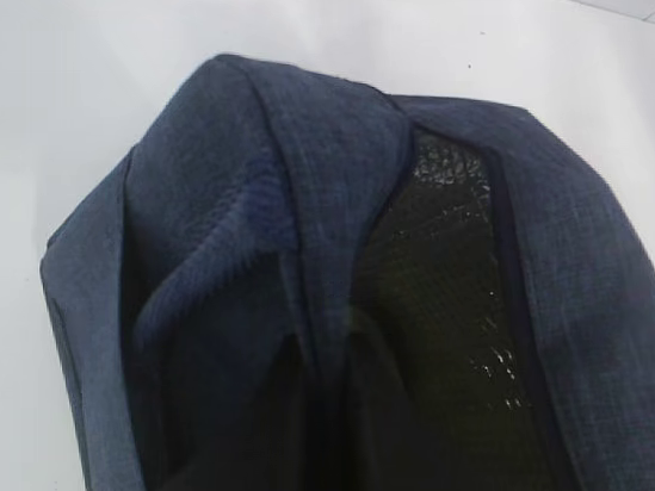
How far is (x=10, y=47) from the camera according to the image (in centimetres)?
29.5

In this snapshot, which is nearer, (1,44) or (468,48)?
(1,44)

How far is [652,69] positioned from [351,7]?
0.312m

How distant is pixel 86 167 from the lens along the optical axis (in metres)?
0.296

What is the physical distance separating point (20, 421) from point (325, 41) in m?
0.282

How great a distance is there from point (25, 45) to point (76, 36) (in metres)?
0.027

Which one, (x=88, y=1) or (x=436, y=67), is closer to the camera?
(x=88, y=1)

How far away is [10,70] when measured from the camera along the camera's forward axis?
0.292 m

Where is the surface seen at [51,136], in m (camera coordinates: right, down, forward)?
(-0.139, -0.055, 0.292)

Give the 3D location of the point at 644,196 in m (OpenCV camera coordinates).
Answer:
(0.262, -0.041, 0.494)

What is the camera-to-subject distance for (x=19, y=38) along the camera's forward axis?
0.298m

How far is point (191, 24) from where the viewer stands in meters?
0.351

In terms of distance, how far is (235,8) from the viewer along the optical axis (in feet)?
1.210

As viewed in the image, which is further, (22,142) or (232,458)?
(22,142)

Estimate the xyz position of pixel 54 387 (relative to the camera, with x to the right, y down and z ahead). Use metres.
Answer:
(-0.122, 0.064, 0.265)

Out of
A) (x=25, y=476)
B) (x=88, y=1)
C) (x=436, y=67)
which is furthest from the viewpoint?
(x=436, y=67)

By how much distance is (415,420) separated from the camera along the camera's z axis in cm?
8.6

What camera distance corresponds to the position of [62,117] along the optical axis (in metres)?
0.297

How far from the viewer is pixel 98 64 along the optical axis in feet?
1.032

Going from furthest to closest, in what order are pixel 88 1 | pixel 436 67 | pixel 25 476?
pixel 436 67
pixel 88 1
pixel 25 476

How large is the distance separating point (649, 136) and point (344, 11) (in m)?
0.298

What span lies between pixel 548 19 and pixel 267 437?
0.517 m
